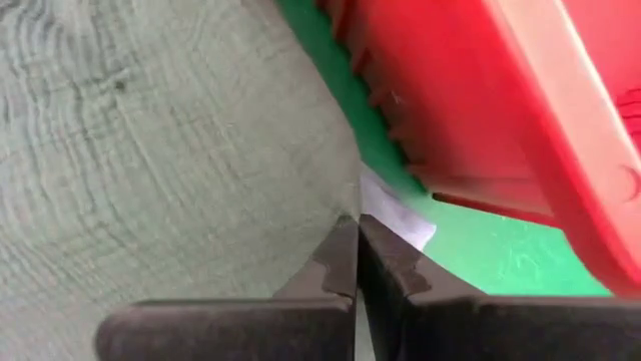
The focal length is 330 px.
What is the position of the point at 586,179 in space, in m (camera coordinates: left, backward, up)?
(-0.066, -0.079, 0.000)

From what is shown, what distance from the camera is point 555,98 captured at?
0.077 meters

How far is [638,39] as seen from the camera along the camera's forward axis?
0.287m

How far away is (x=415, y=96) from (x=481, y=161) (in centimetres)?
5.6

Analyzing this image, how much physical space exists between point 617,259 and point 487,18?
0.069 meters

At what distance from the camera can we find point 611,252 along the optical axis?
81 mm

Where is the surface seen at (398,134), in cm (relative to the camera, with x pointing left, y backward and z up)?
(-6.4, -26.2, 3.7)

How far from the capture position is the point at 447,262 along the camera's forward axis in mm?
290

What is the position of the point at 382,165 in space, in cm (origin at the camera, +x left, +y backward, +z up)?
(-5.5, -28.1, 1.3)

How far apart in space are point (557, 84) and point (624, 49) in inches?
12.37

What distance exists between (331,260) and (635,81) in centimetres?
36.9

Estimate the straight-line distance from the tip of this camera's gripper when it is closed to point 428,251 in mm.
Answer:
203

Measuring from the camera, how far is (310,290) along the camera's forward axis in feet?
0.200

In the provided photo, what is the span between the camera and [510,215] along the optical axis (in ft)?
0.537

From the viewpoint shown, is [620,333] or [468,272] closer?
[620,333]

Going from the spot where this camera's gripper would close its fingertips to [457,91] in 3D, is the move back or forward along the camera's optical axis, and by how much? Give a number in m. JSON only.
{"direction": "forward", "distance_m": 0.032}

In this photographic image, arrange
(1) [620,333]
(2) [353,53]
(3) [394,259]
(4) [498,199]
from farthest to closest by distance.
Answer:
(2) [353,53]
(4) [498,199]
(3) [394,259]
(1) [620,333]

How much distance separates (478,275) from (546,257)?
7.0cm

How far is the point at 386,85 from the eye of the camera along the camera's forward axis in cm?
22.5

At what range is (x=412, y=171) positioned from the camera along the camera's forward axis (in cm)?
27.7

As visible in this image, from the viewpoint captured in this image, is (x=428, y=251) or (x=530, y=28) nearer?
(x=530, y=28)

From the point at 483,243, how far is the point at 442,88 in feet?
0.644

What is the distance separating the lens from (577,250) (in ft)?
0.301

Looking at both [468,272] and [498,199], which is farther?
[468,272]

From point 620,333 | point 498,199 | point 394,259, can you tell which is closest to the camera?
point 620,333

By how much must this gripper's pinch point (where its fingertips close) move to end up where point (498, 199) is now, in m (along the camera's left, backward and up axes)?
(-0.081, -0.055, 0.009)

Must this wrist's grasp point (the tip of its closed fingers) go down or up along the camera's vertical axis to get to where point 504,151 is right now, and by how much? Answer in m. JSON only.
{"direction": "up", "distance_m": 0.030}
